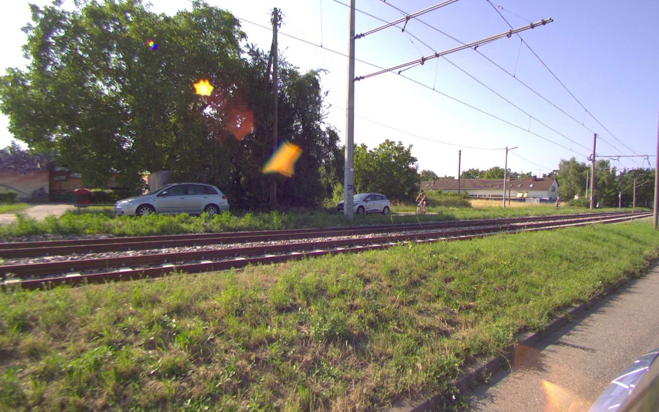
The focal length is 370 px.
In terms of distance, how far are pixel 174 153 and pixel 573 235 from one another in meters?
19.4

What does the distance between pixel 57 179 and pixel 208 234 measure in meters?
37.5

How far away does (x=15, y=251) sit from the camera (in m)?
6.19

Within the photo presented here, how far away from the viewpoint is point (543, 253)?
7.67 metres

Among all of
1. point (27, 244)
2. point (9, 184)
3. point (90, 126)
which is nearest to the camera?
point (27, 244)

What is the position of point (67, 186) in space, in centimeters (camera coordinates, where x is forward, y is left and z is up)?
(3828, 2736, 203)

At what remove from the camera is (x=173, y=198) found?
607 inches

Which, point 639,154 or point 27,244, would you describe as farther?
point 639,154

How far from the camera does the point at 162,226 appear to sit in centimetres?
1006

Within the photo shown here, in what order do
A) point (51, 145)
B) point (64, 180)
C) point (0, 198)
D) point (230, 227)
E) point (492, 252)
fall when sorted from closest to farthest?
1. point (492, 252)
2. point (230, 227)
3. point (51, 145)
4. point (0, 198)
5. point (64, 180)

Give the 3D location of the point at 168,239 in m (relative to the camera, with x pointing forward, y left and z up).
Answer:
(9.23, 4.04, -0.82)

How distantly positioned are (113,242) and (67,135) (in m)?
14.6

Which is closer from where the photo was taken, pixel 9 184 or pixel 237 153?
pixel 237 153

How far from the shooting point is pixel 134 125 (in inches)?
753

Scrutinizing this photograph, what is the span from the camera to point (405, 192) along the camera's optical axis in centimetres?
5348

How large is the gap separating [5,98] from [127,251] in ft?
63.3

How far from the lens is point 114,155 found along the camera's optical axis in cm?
2070

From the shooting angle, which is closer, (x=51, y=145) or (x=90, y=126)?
(x=90, y=126)

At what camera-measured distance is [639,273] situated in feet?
27.1

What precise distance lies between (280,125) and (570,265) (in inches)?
691

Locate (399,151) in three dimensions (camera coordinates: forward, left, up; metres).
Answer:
(48.44, -9.32, 6.93)

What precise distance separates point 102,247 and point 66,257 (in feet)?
2.82

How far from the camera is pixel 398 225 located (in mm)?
15346
